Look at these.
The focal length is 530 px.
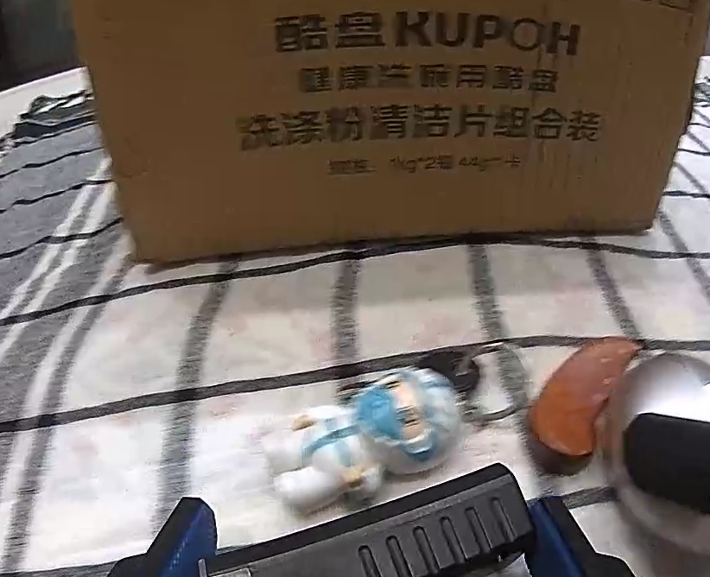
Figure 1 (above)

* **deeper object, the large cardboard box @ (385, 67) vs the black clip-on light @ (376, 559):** the large cardboard box
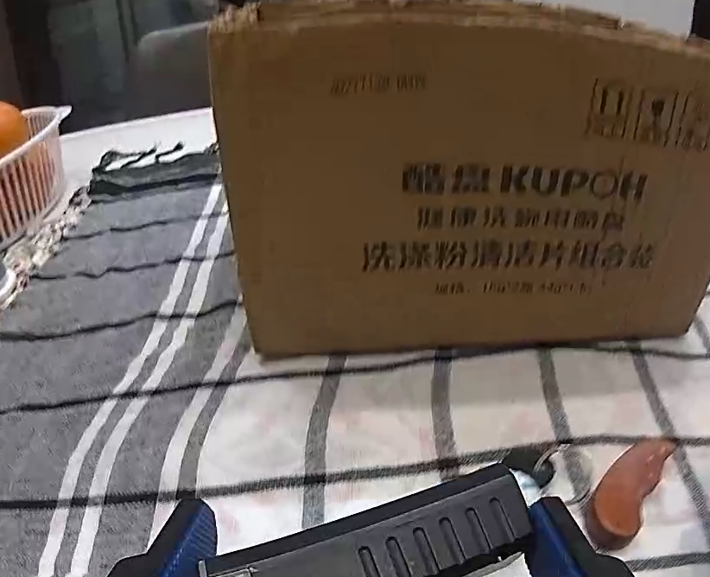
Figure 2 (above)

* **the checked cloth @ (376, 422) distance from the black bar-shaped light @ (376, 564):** 12 cm
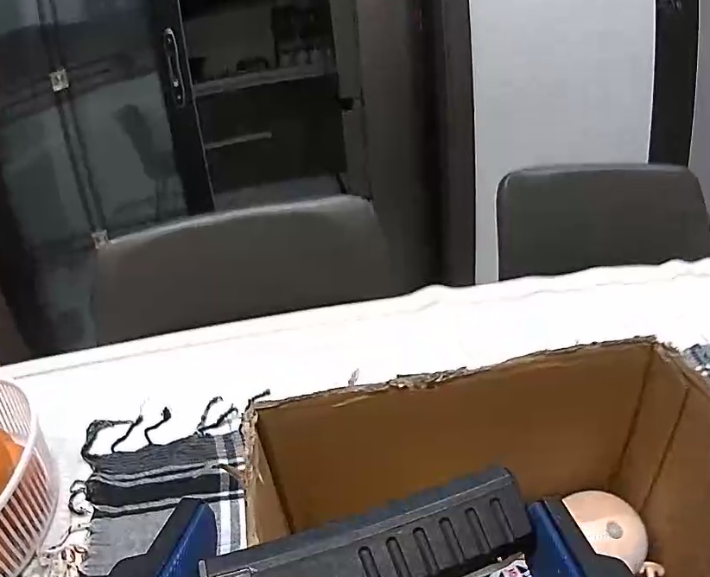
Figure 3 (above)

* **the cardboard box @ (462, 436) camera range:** 27 cm
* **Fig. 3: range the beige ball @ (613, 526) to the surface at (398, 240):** 151 cm
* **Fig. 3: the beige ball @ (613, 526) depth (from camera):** 27 cm
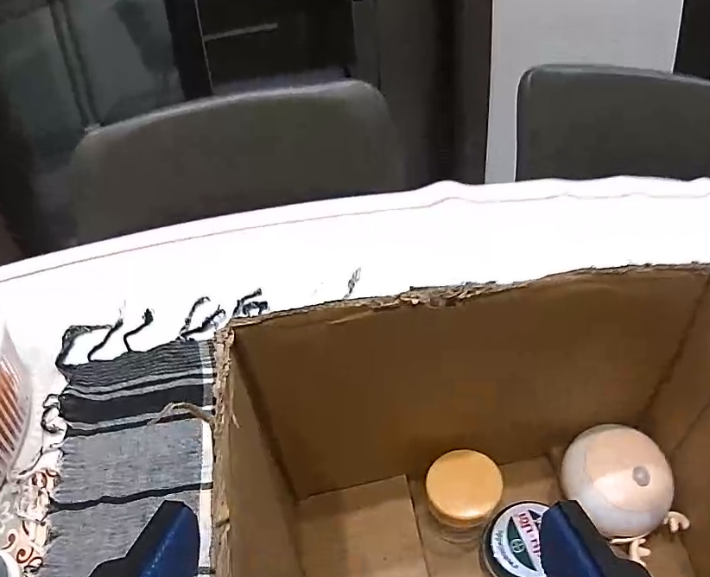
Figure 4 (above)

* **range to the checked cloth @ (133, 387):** 38 cm
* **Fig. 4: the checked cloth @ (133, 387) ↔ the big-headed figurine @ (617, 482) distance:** 34 cm
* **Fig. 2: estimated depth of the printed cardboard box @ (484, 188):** 20 cm
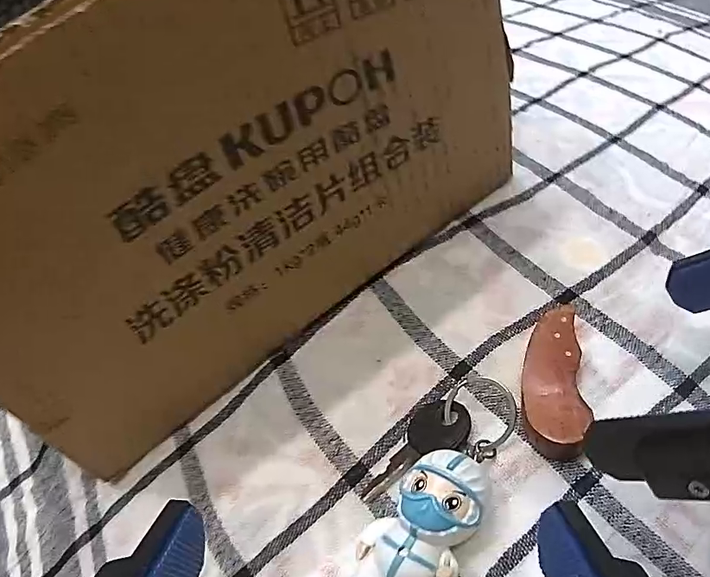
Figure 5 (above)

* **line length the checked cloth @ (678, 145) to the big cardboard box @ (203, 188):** 24 cm
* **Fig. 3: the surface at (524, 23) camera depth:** 124 cm
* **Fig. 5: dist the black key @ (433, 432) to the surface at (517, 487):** 3 cm
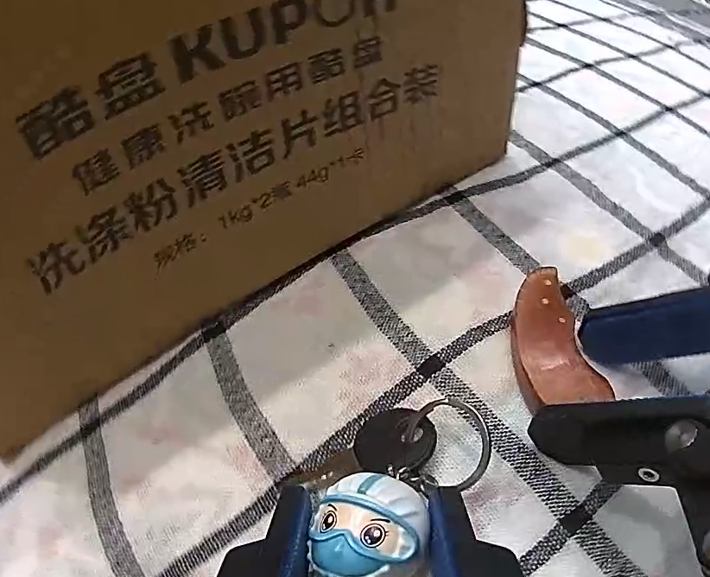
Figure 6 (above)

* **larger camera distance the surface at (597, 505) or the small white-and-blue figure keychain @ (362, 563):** the surface at (597, 505)
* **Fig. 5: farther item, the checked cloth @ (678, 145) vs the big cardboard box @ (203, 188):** the checked cloth
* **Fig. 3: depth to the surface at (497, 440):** 28 cm
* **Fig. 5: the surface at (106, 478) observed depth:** 18 cm
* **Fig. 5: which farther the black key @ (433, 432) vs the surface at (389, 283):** the surface at (389, 283)
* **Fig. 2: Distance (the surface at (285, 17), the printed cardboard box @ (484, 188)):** 17 cm
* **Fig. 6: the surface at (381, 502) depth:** 10 cm
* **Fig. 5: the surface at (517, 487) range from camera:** 15 cm
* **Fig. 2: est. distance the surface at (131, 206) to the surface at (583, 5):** 140 cm
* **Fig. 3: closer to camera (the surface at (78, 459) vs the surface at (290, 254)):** the surface at (78, 459)
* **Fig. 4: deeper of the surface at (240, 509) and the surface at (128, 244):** the surface at (128, 244)
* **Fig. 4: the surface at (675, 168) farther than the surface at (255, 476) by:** 42 cm
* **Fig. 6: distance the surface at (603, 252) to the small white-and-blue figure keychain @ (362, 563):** 14 cm
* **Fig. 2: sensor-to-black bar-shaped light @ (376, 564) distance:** 9 cm
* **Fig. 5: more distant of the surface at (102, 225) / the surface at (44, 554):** the surface at (44, 554)
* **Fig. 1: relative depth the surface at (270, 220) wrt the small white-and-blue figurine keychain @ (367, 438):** 8 cm
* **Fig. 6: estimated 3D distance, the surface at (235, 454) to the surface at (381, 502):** 6 cm
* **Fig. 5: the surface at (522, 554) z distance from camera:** 14 cm
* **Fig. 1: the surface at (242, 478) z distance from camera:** 14 cm
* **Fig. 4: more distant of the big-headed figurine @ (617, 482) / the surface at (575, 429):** the surface at (575, 429)
